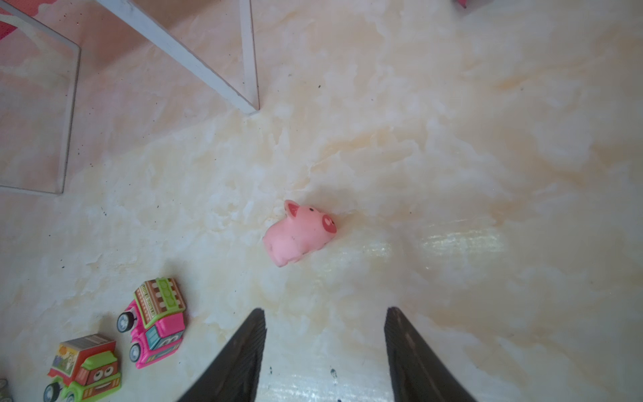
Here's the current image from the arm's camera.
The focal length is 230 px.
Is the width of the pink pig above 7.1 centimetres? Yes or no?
no
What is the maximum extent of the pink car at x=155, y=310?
5.3 centimetres
